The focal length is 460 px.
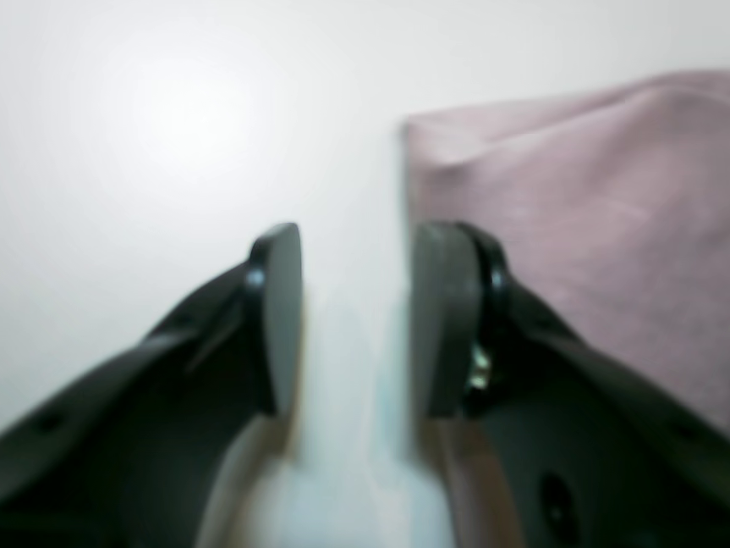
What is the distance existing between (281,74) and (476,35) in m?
0.062

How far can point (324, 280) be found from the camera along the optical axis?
0.124 metres

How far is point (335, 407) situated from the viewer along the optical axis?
120 mm

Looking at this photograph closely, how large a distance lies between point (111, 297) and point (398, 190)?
80mm

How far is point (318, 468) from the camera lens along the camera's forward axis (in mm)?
117

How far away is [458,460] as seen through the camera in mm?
122

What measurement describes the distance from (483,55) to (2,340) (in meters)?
0.151

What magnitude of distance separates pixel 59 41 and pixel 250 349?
0.099 meters

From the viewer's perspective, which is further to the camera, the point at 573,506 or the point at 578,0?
the point at 578,0

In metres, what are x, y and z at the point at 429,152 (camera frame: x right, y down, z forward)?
(0.019, -0.035, 0.135)

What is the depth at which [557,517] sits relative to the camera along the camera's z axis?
7.3cm

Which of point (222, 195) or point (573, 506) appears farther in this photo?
point (222, 195)

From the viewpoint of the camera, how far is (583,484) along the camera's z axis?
0.067m

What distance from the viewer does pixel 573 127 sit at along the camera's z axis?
0.149m

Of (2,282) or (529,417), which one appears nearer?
(529,417)

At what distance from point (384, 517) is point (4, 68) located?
0.149 meters

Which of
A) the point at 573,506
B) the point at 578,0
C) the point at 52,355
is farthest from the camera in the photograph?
the point at 578,0

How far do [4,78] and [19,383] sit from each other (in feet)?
0.248

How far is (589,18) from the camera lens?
0.154 meters

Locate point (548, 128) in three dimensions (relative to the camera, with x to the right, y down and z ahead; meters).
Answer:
(0.058, -0.046, 0.147)

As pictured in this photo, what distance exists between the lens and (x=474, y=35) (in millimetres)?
143

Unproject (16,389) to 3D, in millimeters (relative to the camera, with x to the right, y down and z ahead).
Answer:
(-81, 27, 105)

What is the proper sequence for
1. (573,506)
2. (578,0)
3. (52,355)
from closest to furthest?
(573,506)
(52,355)
(578,0)
